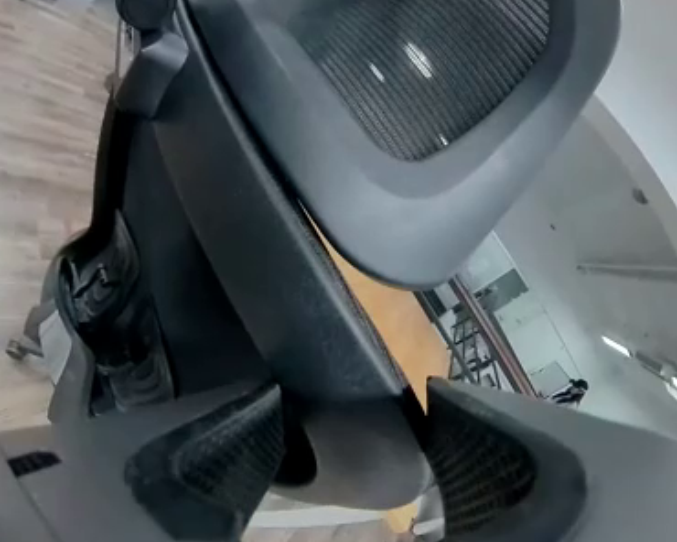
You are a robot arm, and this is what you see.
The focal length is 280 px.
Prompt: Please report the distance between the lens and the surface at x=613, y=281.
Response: The camera is 12 ft from the surface at x=613, y=281.

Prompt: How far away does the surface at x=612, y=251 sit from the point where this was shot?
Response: Approximately 11 ft.

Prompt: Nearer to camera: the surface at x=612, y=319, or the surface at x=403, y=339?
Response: The surface at x=403, y=339, by the look of it.

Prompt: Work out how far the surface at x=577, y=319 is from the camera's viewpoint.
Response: The surface at x=577, y=319 sits about 15 ft away.

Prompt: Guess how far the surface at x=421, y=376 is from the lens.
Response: Maybe 3 ft.

